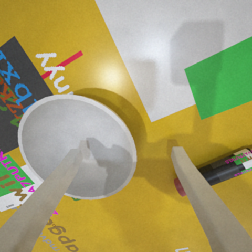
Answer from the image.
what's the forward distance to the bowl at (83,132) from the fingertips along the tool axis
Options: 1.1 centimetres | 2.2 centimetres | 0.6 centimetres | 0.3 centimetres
2.2 centimetres
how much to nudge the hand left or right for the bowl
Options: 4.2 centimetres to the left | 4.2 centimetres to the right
4.2 centimetres to the left
